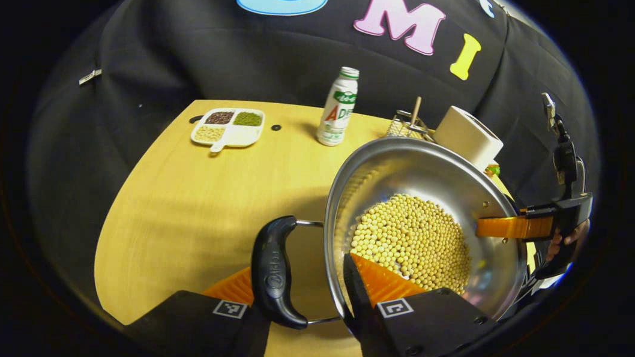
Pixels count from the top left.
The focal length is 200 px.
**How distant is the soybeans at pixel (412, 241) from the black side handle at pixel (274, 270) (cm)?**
17.8

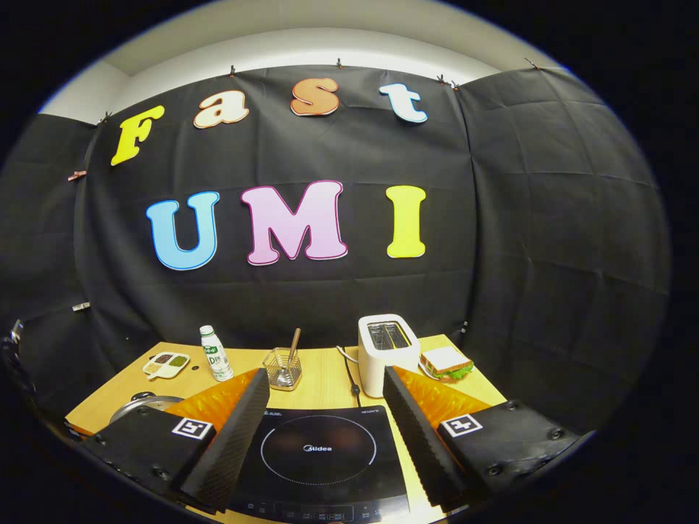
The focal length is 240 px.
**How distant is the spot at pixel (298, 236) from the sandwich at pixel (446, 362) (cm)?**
66.1

